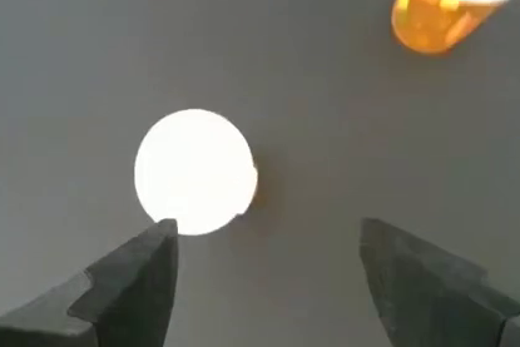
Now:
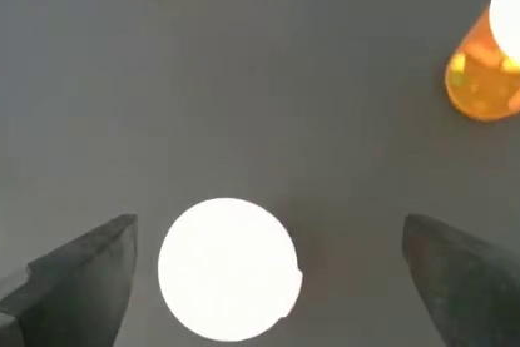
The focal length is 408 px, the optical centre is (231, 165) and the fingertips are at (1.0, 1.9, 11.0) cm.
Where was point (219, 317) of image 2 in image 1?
[186, 209]
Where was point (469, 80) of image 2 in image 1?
[413, 18]
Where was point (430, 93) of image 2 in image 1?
[379, 30]
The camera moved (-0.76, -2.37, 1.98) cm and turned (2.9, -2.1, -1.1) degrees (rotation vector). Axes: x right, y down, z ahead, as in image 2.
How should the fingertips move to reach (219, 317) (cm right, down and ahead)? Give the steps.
Same point in image 1: (186, 209)
Lens distortion: small
Corrected for the turn = (186, 209) rotated by (-2.9, 2.1, 1.1) degrees = (200, 229)
Shift in y = 229 − 317 = -88 px
Pixels from centre = 229 − 165 = 64 px
Depth = (focal length × move down − pixels from centre × move ahead) ÷ shift = (408 × (-2.37) − 64 × 1.98) ÷ (-88) = (-966.96 − 126.72) ÷ (-88) = -1093.68 ÷ (-88) = 12.4 cm
Right of the camera = (x − centre x) × depth ÷ focal length = (219 − 231) × 12.4 ÷ 408 = -0.4 cm
Down from the camera = (y − centre y) × depth ÷ focal length = (317 − 165) × 12.4 ÷ 408 = 4.6 cm
Offset = (right, down, depth) − fingertips = (-0.4, 4.6, 12.4) − (1.0, 1.9, 11.0) = (-1.4, 2.7, 1.4) cm
Between the fingers? no
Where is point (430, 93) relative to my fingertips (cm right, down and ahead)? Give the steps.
Same point in image 1: (379, 30)
Lens distortion: small
Corrected for the turn = (379, 30) rotated by (-2.9, 2.1, 1.1) degrees = (396, 54)
Shift in y = 54 − 93 = -39 px
Pixels from centre = 54 − 165 = -111 px
Depth = (focal length × move down − pixels from centre × move ahead) ÷ shift = (408 × (-2.37) − (-111) × 1.98) ÷ (-39) = (-966.96 − (-219.78)) ÷ (-39) = -747.18 ÷ (-39) = 19.2 cm
Right of the camera = (x − centre x) × depth ÷ focal length = (430 − 231) × 19.2 ÷ 408 = 9.4 cm
Down from the camera = (y − centre y) × depth ÷ focal length = (93 − 165) × 19.2 ÷ 408 = -3.4 cm
Offset = (right, down, depth) − fingertips = (9.4, -3.4, 19.2) − (1.0, 1.9, 11.0) = (8.4, -5.3, 8.2) cm
Between the fingers? no
